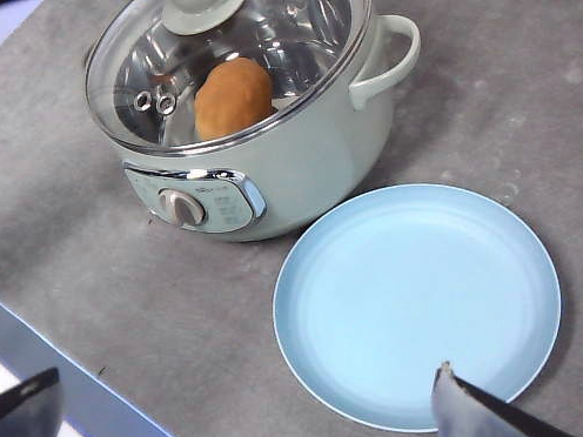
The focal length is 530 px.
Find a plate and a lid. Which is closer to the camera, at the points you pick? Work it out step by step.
Plate: at (417, 276), depth ~ 41.3 cm
Lid: at (148, 71), depth ~ 49.1 cm
Comparison: 41.3 < 49.1
Closer to the camera: plate
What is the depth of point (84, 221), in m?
0.569
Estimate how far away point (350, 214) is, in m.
0.442
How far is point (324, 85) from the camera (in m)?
0.363
